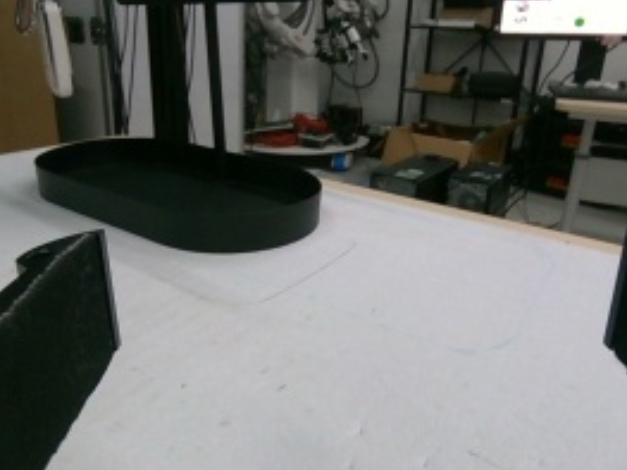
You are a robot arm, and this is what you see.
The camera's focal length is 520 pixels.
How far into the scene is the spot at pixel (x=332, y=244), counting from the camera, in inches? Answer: 15.5
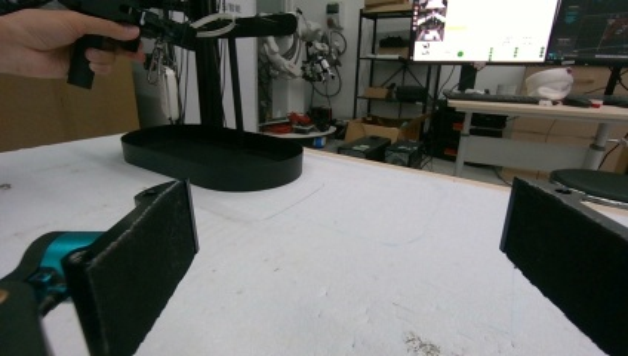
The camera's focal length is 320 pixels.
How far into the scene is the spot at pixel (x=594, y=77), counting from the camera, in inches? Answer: 64.7
